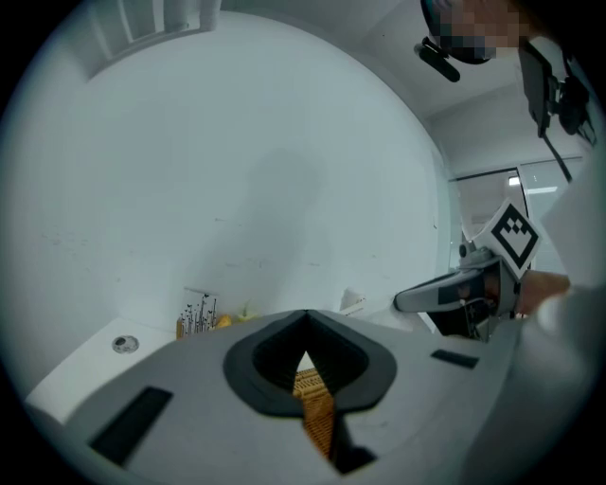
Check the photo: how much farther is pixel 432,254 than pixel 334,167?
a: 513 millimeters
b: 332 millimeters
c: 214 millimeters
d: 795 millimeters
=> b
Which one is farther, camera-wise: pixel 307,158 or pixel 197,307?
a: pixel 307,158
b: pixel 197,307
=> a
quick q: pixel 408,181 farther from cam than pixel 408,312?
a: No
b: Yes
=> b
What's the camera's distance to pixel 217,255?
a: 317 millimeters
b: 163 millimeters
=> a
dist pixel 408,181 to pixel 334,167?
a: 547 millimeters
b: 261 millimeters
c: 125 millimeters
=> a
